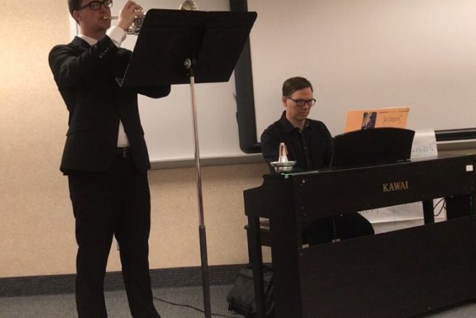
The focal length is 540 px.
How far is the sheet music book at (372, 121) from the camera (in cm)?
292.2
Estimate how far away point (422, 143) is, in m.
3.20
